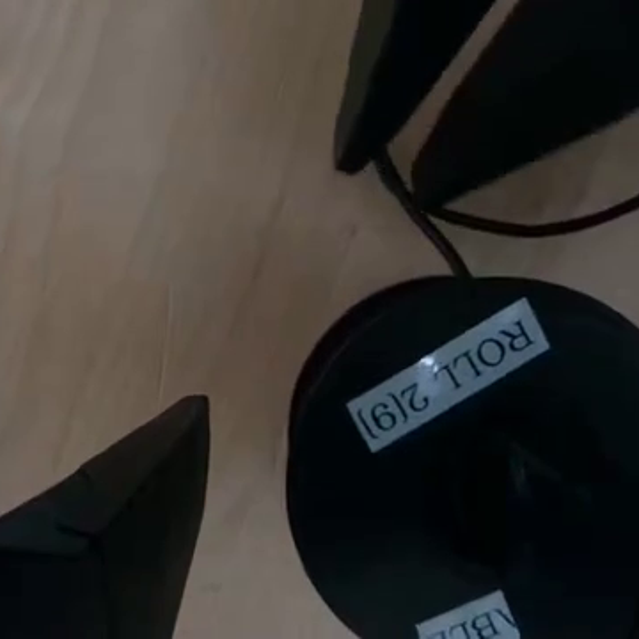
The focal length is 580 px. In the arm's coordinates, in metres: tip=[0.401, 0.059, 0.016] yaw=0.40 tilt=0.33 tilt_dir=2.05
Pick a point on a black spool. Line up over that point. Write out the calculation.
Black spool: pixel (492, 451)
Going straight down, the gripper lands at: (335, 425)
Offset right in the image ~ 0.023 m
Offset up in the image ~ -0.001 m
Image right, in the arm's axes = (cos(yaw), sin(yaw)) = (cos(0.40), sin(0.40)) = (0.921, 0.389)
Image up, in the arm's axes = (-sin(yaw), cos(yaw)) = (-0.389, 0.921)
Move = offset right * image right + offset up * image up = 0.023 * (0.921, 0.389) + (-0.001) * (-0.389, 0.921) = (0.022, 0.008) m
Goal = tip + move = (0.401, 0.059) + (0.022, 0.008) = (0.423, 0.067) m
Distance to move = sqrt(0.022**2 + 0.008**2) = 0.023 m
Lined up before moving (within 0.02 m)? 0.023 >= 0.02, so no
